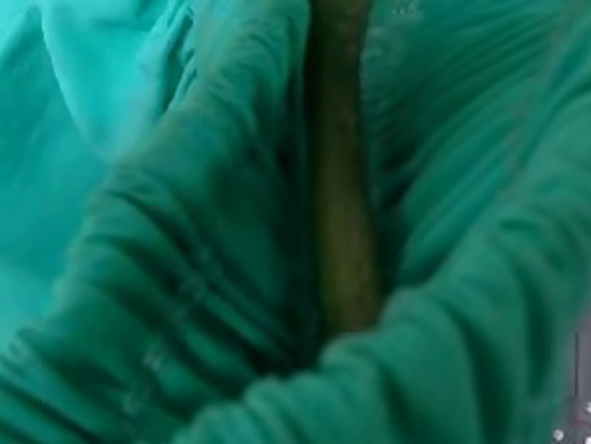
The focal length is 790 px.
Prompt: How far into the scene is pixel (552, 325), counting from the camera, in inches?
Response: 3.0in

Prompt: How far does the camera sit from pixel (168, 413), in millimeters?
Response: 77mm

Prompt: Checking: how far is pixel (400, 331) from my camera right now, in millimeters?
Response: 71mm

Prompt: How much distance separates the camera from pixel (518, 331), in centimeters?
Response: 7.3cm

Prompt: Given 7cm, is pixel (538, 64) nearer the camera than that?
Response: nope

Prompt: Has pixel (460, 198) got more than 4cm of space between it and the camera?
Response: yep

